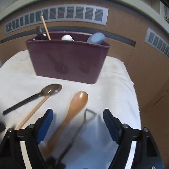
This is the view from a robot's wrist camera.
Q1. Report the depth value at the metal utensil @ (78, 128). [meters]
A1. Its depth is about 0.122 m.

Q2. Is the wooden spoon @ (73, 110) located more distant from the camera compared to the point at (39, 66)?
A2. No.

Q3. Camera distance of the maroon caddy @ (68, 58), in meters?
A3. The maroon caddy @ (68, 58) sits about 0.154 m away.

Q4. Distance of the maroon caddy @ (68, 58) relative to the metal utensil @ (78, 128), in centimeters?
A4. 13.4 cm

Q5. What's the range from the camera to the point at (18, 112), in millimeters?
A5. Looks like 119 mm.

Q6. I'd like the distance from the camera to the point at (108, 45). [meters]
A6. The point at (108, 45) sits about 0.144 m away.

